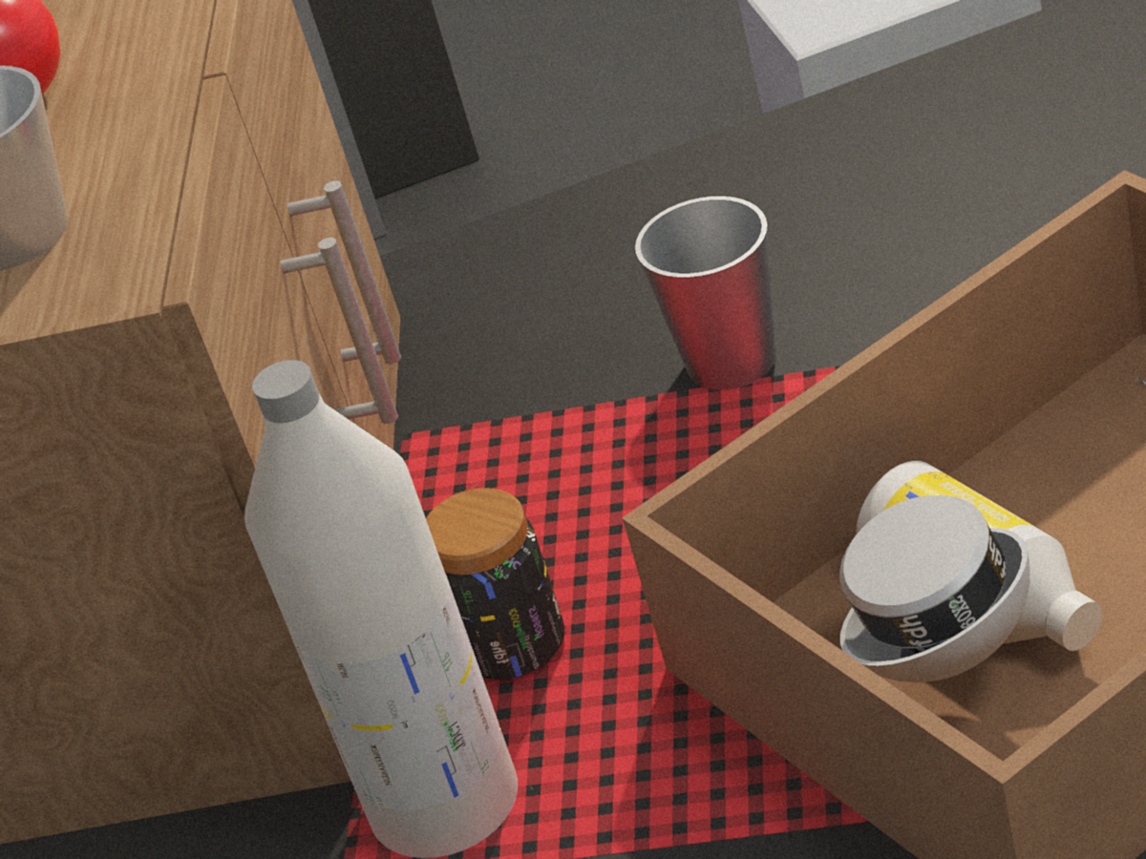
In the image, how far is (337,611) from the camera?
4.287 feet

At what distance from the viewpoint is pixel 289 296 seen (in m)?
1.50

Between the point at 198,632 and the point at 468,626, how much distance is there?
6.56 inches

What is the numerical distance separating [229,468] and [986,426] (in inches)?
19.29

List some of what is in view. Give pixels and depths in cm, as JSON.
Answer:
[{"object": "bottle", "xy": [375, 623], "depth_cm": 131.5}, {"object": "can", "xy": [923, 571], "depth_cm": 134.9}]

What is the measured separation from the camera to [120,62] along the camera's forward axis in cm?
148.6

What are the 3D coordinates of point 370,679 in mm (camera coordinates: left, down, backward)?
(106, 131, -1337)

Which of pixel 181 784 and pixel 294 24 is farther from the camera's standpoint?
pixel 294 24

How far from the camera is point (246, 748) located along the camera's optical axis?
1.47 metres

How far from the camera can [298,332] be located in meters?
1.50

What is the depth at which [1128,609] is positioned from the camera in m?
1.44

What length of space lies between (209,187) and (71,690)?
0.30 m

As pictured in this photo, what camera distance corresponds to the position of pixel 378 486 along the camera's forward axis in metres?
1.29

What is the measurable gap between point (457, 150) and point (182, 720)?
2.16 meters

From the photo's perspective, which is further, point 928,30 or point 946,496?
point 928,30

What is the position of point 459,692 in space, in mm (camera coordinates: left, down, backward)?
(61, 141, -1372)

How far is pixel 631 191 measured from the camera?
1892mm

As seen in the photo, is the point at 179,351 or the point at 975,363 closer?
the point at 179,351
